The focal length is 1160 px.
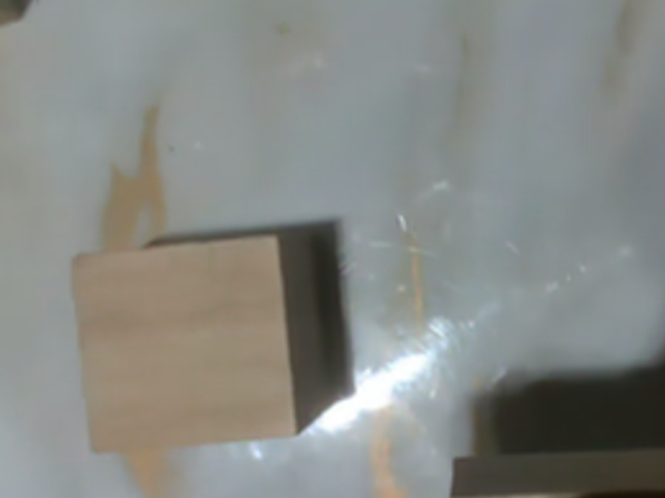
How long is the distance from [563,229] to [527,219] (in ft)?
0.03

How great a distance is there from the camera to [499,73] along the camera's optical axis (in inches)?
12.35

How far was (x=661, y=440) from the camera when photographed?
0.999ft

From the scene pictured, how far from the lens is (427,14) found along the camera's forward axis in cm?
31.7

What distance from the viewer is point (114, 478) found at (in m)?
0.33

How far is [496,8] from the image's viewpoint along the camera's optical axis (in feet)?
1.03

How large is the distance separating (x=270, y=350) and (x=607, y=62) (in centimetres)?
12.0

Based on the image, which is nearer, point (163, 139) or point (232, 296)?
point (232, 296)

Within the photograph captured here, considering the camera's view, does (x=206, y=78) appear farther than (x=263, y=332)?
Yes

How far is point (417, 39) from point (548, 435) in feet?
0.37

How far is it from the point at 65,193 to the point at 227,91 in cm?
5.4

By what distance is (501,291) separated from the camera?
1.025ft

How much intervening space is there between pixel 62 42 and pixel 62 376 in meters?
0.09

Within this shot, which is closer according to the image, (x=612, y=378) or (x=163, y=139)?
(x=612, y=378)

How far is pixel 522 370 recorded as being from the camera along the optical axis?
311mm

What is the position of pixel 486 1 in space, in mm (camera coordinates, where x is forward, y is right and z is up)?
(314, 41, 66)

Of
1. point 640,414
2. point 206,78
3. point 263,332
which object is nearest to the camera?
point 263,332

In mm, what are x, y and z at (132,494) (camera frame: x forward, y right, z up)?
(328, -56, -69)

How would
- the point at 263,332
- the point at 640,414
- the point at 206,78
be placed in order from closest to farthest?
1. the point at 263,332
2. the point at 640,414
3. the point at 206,78

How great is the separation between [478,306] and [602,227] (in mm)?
39

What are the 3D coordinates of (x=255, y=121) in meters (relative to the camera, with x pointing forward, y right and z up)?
(0.324, -0.021, 0.035)

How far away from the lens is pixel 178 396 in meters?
0.28

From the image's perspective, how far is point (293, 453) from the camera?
0.32 meters
